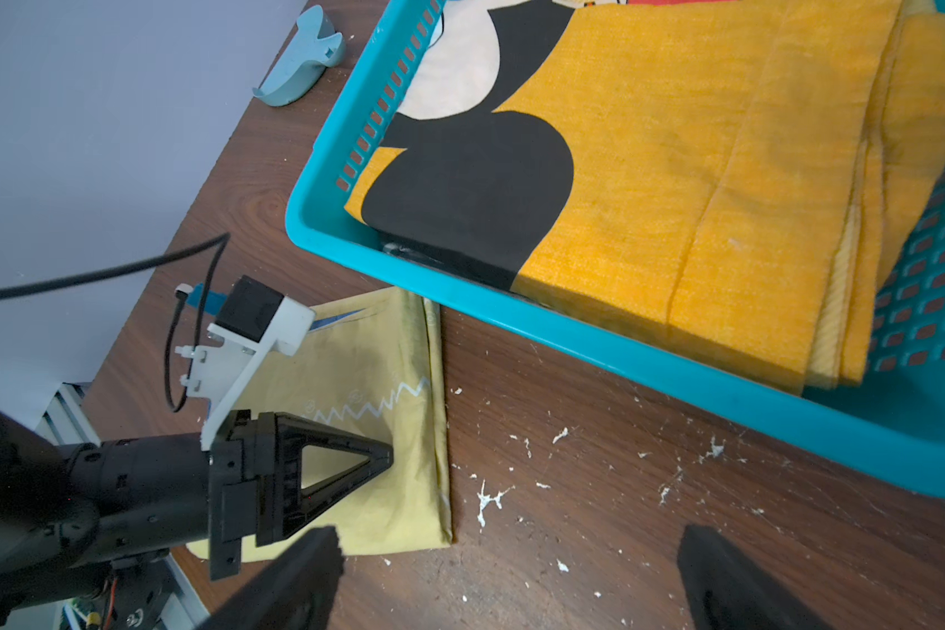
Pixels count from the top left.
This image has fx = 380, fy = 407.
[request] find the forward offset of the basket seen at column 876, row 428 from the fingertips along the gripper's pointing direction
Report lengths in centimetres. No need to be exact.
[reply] In the pointing direction, the distance still to close between the jaws and the basket seen at column 876, row 428 is 3 centimetres.
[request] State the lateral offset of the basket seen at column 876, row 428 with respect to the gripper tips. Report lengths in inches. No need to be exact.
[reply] The off-center distance of the basket seen at column 876, row 428 from the gripper centerline is 5 inches right.
